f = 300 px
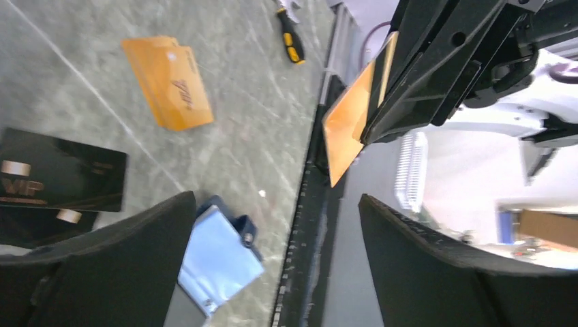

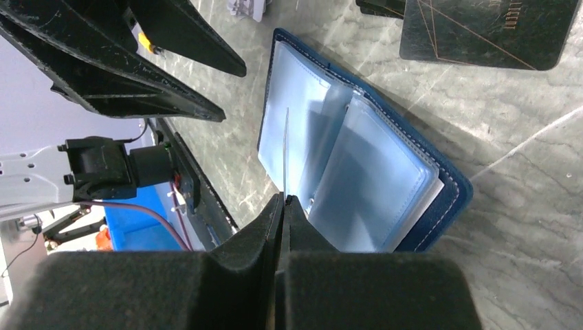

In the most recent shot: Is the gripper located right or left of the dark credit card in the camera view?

left

